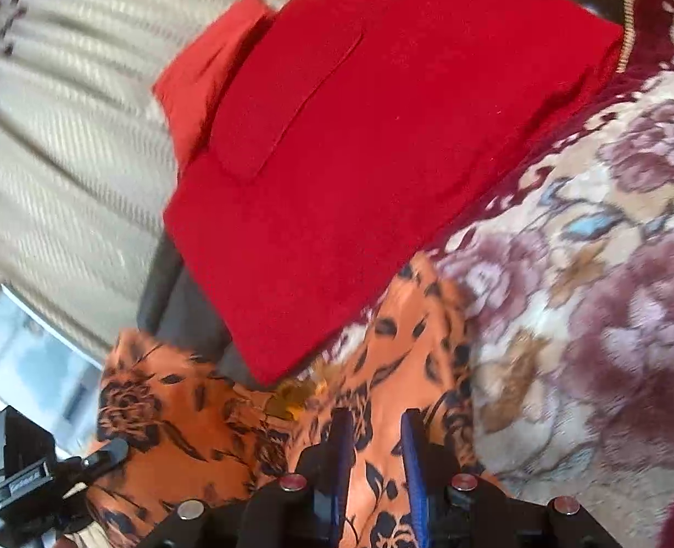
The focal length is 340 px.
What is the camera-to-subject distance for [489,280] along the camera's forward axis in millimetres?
265

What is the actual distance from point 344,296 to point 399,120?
0.935 ft

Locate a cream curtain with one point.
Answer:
(62,133)

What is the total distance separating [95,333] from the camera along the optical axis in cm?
119.7

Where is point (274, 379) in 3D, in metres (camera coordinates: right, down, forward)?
(-0.127, 0.205, 0.640)

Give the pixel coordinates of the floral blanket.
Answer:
(666, 298)

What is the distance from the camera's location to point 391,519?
0.142 m

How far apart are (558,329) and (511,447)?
76mm

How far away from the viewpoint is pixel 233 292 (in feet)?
2.203

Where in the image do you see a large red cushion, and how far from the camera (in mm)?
(376, 133), 472 mm

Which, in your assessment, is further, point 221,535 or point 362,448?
point 362,448

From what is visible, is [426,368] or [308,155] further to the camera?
[308,155]

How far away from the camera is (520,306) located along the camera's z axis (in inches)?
8.27

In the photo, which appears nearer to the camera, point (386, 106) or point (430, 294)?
point (430, 294)

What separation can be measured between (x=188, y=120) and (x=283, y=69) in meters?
0.285

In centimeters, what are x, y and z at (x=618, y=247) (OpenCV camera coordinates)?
(17.5, -2.5, 15.9)

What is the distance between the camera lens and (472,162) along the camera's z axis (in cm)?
40.0

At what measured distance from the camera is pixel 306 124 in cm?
53.7

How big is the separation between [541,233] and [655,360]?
15.6 cm

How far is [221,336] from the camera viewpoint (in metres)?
0.758
